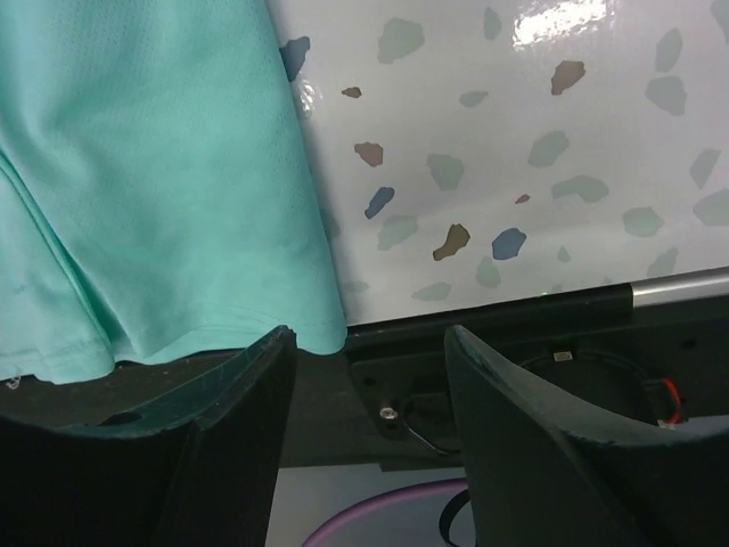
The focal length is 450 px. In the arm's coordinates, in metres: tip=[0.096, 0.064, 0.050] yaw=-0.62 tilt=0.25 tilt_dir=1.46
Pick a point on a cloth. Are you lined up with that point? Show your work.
Cloth: at (163, 238)
Going straight down, the gripper lands at: (384, 253)
Gap right in the image ≈ -0.097 m
Gap up in the image ≈ 0.000 m
Image right, in the arm's axes = (cos(yaw), sin(yaw)) = (cos(-0.62), sin(-0.62)) = (0.814, -0.581)
Image up, in the arm's axes = (-sin(yaw), cos(yaw)) = (0.581, 0.814)
Move = gap right × image right + gap up × image up = -0.097 × (0.814, -0.581) + 0.000 × (0.581, 0.814) = (-0.079, 0.056) m
New position = tip + move = (0.096, 0.064) + (-0.079, 0.056) = (0.017, 0.120) m
Length of the move = √((-0.079)² + 0.056²) = 0.097 m
Lined up (within 0.02 m)? 0.097 ≥ 0.02, so no
